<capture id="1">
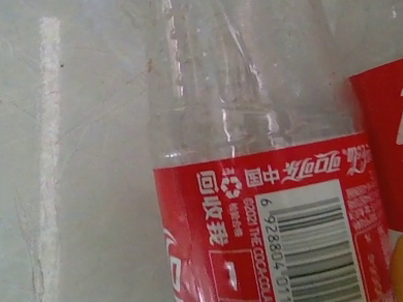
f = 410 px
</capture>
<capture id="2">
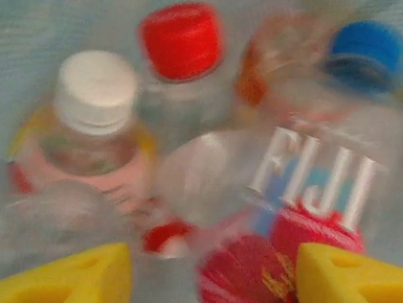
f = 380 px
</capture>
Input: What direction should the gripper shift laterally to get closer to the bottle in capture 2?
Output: Left
